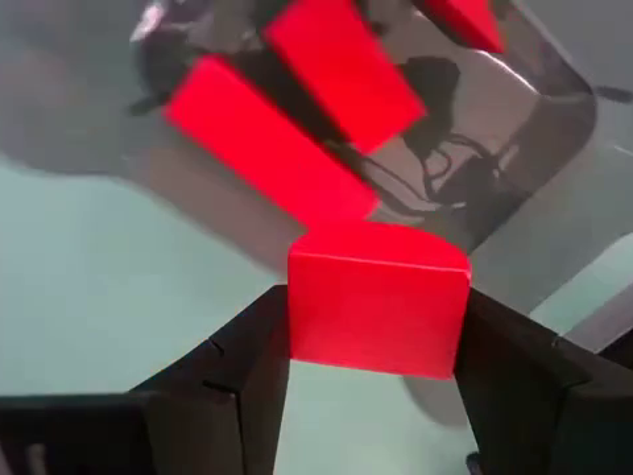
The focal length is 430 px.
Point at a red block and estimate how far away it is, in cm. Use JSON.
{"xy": [376, 272], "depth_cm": 8.9}
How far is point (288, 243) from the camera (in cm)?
21.6
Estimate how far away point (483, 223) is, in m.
0.21
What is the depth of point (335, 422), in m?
0.27
